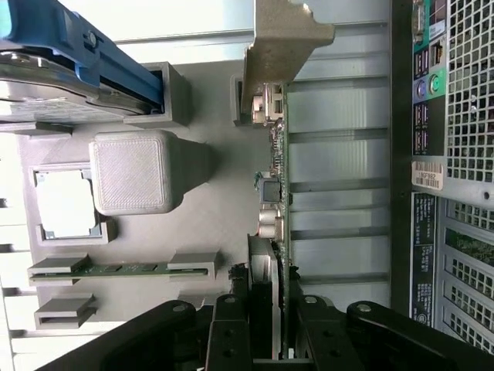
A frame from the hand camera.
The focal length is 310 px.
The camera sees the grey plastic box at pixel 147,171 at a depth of 10.1 cm.
